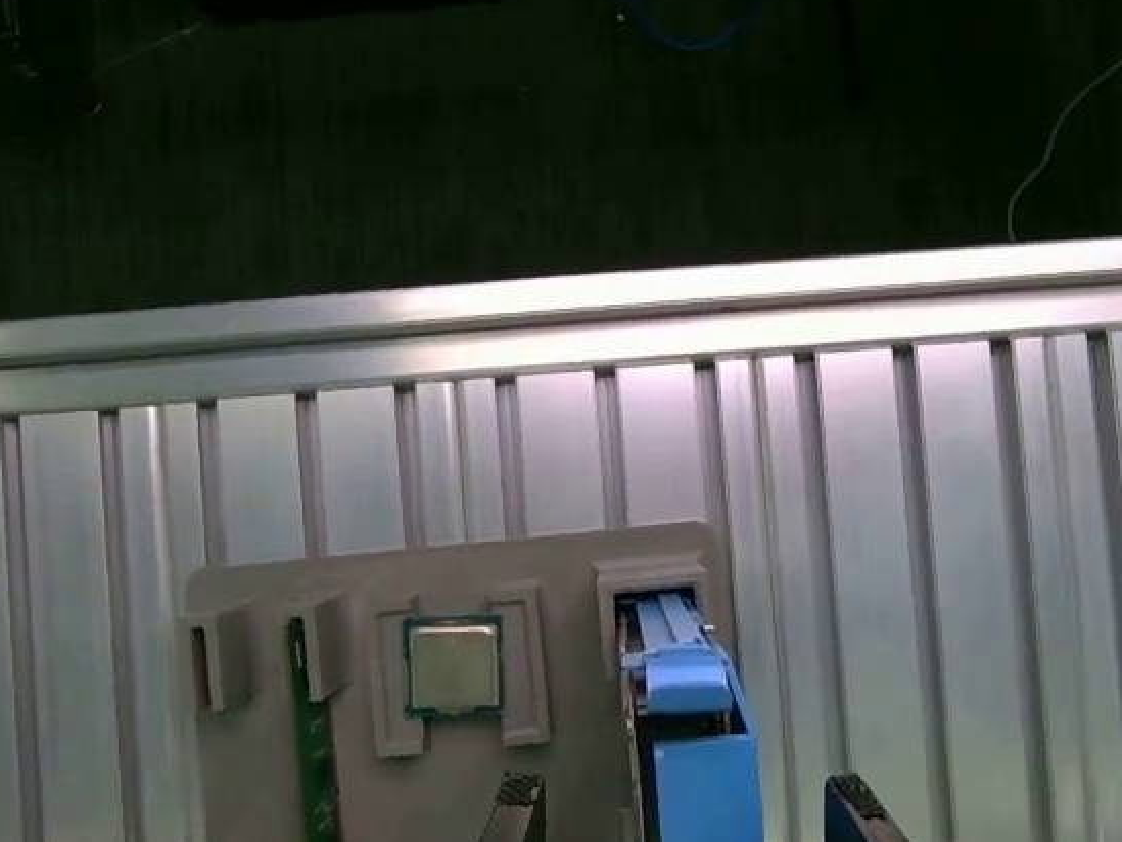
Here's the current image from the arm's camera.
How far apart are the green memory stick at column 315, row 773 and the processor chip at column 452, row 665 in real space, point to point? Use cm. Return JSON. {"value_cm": 6.2}
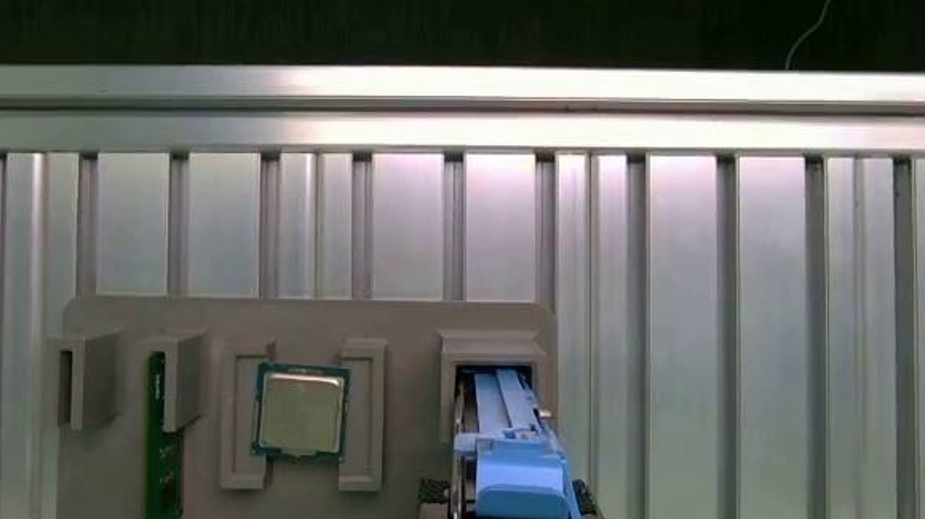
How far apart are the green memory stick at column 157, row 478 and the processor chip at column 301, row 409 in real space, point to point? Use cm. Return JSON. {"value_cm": 6.0}
